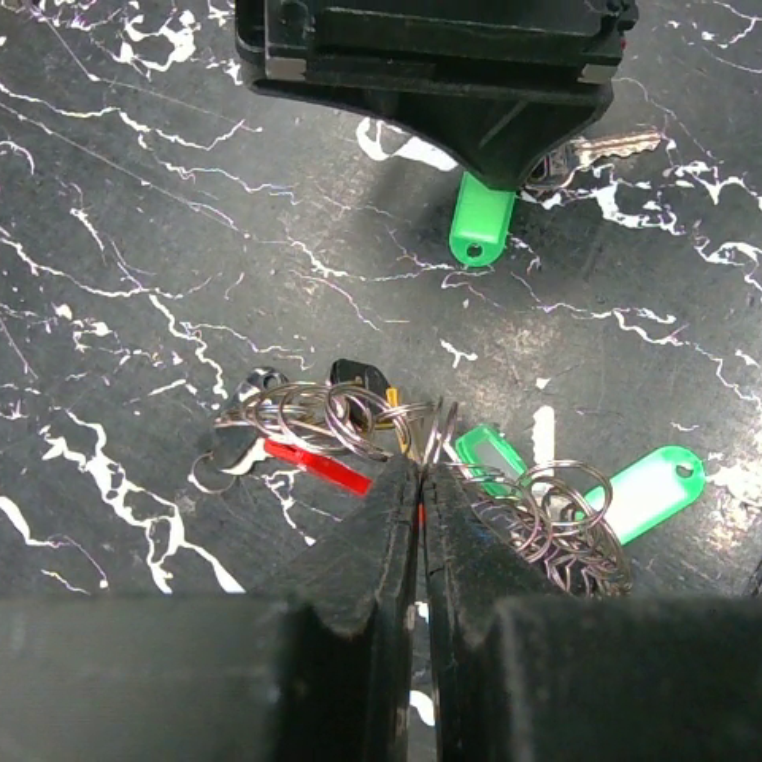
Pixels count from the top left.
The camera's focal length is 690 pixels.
Shifting the gripper to the camera's right: is that moving closer to the small silver key at column 562, row 173? -> yes
If this photo were printed and then turned round through a full circle, which side would the small silver key at column 562, row 173 be on, right or left? -> right
